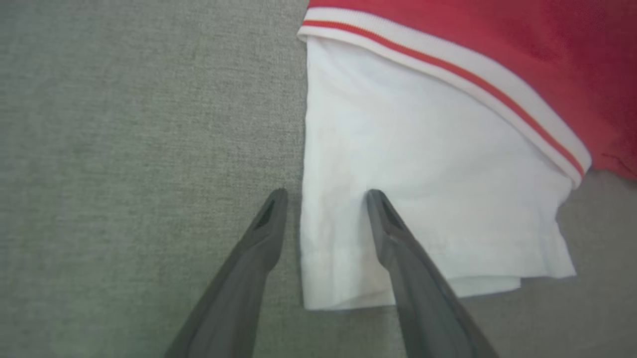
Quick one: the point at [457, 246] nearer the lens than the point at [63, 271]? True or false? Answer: false
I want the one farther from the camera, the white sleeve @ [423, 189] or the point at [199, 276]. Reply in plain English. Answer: The farther one is the white sleeve @ [423, 189].
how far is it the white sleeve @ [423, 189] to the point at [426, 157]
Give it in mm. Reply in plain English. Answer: Best guess: 15 millimetres.
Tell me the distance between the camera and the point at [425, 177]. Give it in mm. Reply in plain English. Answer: I'd estimate 110 millimetres.
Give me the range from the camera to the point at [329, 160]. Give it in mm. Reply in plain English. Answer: Close to 104 millimetres.
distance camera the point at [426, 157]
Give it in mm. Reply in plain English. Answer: About 112 millimetres.
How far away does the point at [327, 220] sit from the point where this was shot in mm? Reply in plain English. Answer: 98 millimetres or so.
